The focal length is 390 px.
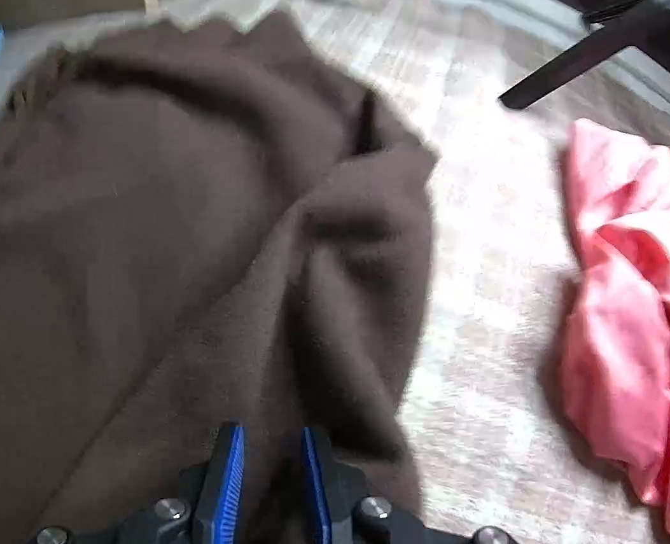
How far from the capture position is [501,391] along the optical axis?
150 millimetres

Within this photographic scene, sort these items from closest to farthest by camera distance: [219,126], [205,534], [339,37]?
[205,534] < [219,126] < [339,37]

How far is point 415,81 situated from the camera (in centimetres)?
22.8

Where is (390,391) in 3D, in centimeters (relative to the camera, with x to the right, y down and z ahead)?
(2.1, 4.2, 13.4)

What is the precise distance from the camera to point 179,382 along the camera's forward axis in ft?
0.413

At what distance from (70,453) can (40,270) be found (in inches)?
3.53

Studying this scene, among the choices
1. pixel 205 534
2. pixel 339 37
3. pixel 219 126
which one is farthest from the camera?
pixel 339 37

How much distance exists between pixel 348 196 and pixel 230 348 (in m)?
0.071

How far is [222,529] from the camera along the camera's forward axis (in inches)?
2.61

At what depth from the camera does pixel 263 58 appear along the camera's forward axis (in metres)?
0.210

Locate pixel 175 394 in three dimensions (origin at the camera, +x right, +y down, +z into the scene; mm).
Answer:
(-56, 43, 124)

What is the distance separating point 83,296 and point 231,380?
0.268 ft

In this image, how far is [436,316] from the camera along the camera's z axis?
0.163 m

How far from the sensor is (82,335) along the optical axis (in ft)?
0.453

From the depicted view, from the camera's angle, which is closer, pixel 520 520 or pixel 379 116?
pixel 520 520

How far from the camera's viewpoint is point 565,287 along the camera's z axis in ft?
0.565

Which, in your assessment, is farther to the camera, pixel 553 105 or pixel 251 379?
pixel 553 105

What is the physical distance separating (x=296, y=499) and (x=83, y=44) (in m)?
0.388

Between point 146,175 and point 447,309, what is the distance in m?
0.152

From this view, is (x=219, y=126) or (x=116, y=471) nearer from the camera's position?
(x=116, y=471)

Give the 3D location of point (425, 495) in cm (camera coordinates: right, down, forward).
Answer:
(3.9, 8.4, 13.2)

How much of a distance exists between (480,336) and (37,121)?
0.289 meters

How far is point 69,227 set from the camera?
15.8 cm
